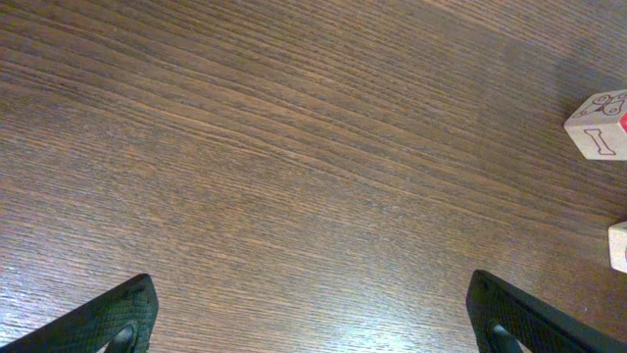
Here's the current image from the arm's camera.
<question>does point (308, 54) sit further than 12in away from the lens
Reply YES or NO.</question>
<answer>NO</answer>
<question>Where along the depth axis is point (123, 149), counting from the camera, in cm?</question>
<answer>Around 15.2cm.</answer>
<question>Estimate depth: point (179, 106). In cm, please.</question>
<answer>Depth: 15.5cm.</answer>
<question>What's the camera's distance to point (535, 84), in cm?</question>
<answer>18.8cm or so.</answer>
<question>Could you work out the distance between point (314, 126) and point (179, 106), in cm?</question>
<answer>Straight line: 6.8cm.</answer>
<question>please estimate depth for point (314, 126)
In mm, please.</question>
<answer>I'd estimate 168mm.</answer>
